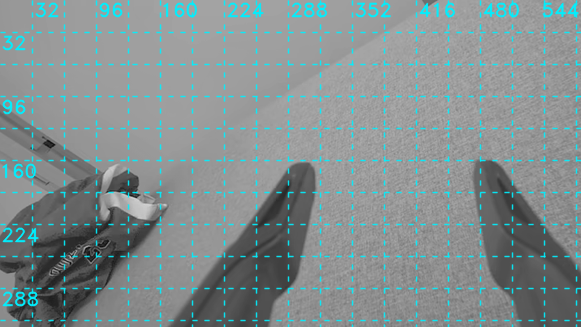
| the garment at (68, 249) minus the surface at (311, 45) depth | -30.5 centimetres. |
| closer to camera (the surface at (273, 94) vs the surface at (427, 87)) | The surface at (427, 87). |
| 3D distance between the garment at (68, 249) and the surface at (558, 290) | 54.7 centimetres. |
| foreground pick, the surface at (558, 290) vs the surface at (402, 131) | The surface at (558, 290). |
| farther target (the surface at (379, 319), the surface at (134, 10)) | The surface at (134, 10). |
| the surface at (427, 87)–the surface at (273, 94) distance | 64.3 centimetres. |
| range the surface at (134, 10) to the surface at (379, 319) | 83.1 centimetres. |
